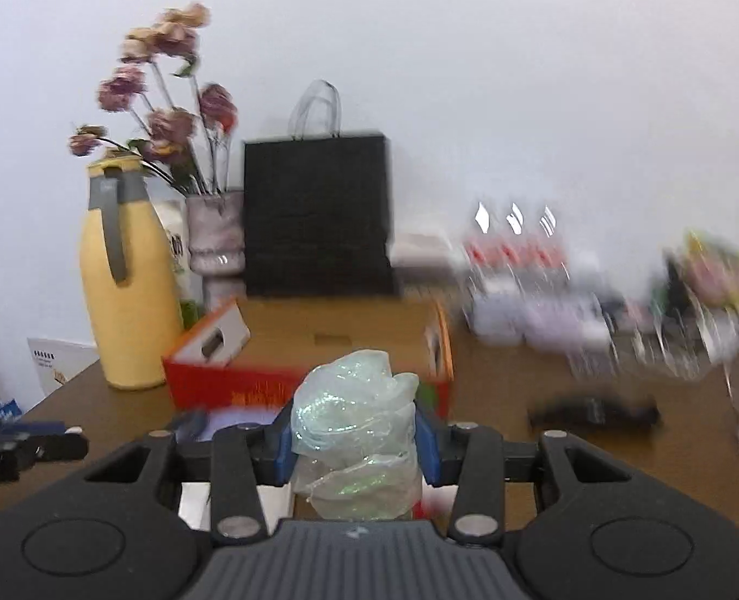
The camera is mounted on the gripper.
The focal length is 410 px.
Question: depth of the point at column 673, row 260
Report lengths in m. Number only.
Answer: 0.639

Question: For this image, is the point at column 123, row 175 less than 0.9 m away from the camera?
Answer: Yes

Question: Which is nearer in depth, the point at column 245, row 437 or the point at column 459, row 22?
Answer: point at column 245, row 437

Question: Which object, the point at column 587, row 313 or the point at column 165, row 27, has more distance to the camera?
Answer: point at column 587, row 313

